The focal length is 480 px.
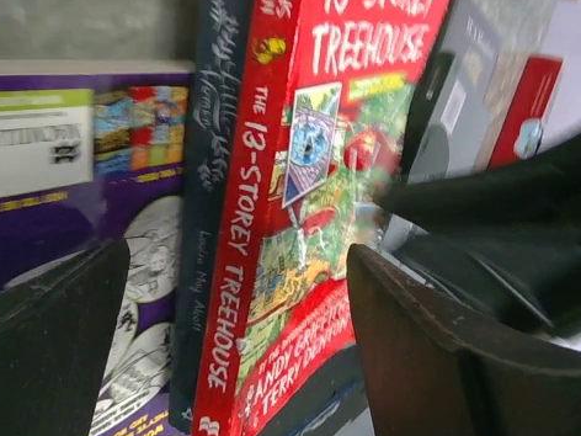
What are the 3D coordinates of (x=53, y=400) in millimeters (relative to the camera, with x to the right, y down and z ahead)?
(-48, 37, 96)

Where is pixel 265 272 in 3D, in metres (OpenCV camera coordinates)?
(-0.009, 0.018, 0.162)

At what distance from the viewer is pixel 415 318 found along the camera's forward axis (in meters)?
0.09

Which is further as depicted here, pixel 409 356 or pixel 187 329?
pixel 187 329

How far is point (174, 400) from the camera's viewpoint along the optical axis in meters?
0.20

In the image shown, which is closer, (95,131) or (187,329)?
(95,131)

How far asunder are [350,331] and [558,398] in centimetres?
23.4

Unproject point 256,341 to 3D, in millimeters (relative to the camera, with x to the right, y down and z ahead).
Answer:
(-12, 43, 170)

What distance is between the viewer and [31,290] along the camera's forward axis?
0.315 feet

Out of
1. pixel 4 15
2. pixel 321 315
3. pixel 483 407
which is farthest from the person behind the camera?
pixel 321 315

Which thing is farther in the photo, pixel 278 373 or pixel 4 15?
pixel 278 373

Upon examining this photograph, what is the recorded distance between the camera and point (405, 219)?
0.27 meters

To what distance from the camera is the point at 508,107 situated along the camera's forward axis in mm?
644

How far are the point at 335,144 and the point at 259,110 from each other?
4.8 centimetres

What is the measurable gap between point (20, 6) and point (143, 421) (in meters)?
0.17

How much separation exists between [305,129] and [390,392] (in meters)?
0.09

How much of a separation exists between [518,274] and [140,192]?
0.17m

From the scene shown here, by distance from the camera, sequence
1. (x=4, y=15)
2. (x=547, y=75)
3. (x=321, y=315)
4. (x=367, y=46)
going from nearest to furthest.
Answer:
(x=4, y=15) → (x=367, y=46) → (x=321, y=315) → (x=547, y=75)

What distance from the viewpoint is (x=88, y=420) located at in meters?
0.12

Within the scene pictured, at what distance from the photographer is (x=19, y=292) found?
0.309 feet

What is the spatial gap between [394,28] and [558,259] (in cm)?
12.4

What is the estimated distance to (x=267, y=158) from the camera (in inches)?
5.79

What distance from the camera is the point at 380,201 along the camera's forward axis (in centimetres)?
25.2
